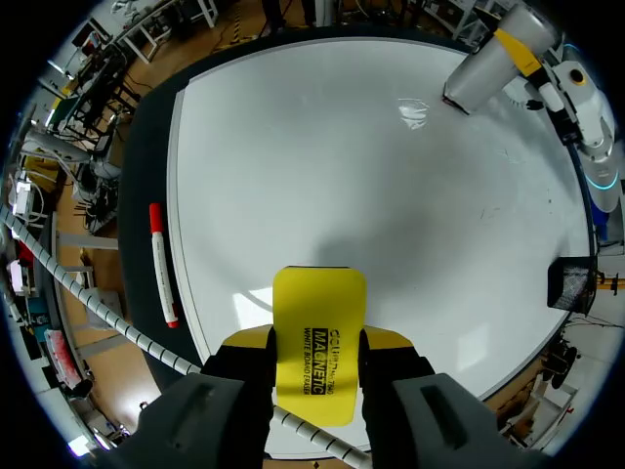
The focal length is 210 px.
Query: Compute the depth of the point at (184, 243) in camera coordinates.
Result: 7.3 inches.
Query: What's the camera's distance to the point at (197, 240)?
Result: 7.3 inches.
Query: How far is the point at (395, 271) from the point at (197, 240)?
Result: 7.7 inches.
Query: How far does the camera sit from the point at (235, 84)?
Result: 8.0 inches.
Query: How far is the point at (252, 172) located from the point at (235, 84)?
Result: 5.9 inches.
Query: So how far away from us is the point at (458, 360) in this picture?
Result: 6.5 inches.
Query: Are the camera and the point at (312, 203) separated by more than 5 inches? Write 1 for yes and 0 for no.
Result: 1
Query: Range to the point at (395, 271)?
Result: 7.0 inches.
